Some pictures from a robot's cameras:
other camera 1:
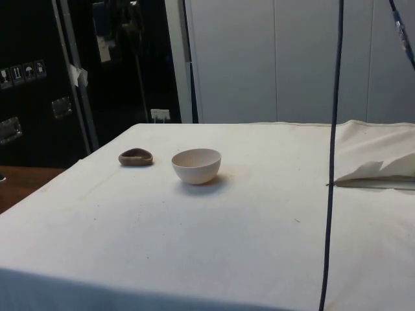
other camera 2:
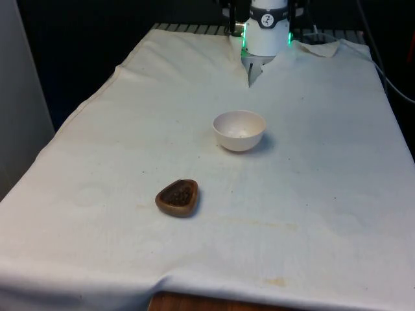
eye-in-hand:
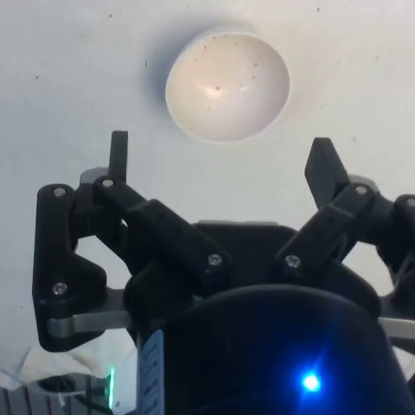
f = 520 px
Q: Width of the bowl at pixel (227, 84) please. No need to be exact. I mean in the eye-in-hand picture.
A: 121 millimeters
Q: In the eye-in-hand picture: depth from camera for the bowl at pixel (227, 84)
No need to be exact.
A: 545 millimeters
